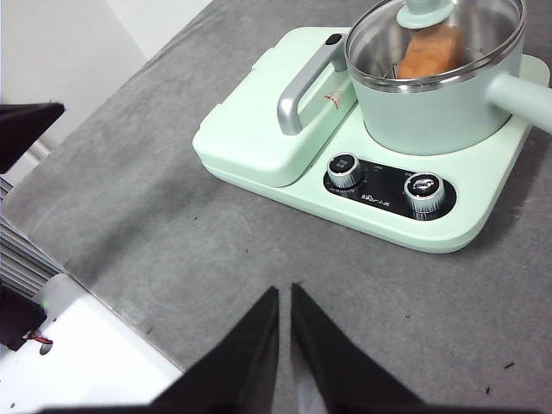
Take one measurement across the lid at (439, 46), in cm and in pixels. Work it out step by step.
Physical size ≈ 15.0 cm
Opposite edges: (346, 46), (514, 46)
Size in the image = 514 - 346 = 168 px
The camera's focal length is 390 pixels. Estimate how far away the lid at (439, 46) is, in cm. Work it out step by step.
Depth = focal length * physical size / size in the image = 390 * 15.0 / 168 = 34.8 cm
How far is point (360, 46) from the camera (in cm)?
39.9
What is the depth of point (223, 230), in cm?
50.7
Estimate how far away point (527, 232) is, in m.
0.362
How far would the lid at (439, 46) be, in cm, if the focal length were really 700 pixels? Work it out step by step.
Depth = focal length * physical size / size in the image = 700 * 15.0 / 168 = 62.5 cm
